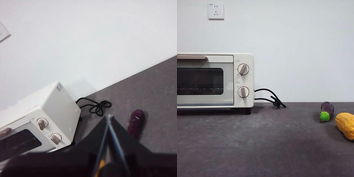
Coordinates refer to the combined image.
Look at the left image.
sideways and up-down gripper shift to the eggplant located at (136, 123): Right: 82 mm / down: 211 mm
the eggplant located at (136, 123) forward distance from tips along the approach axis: 315 mm
